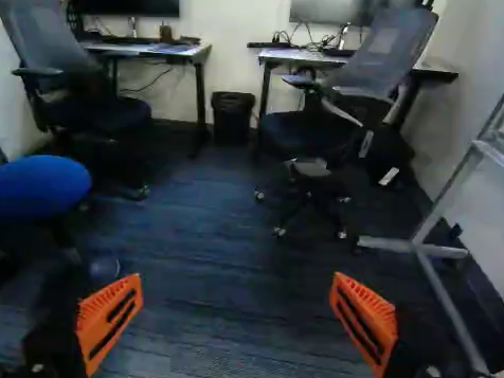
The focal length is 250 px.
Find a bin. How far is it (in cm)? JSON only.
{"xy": [232, 118], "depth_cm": 218.2}
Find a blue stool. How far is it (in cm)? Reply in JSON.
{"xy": [33, 186], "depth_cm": 76.0}
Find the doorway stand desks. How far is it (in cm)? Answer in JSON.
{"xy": [158, 50], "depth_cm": 170.3}
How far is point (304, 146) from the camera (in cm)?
113.7
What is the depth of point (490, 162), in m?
1.20
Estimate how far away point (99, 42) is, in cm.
192.8
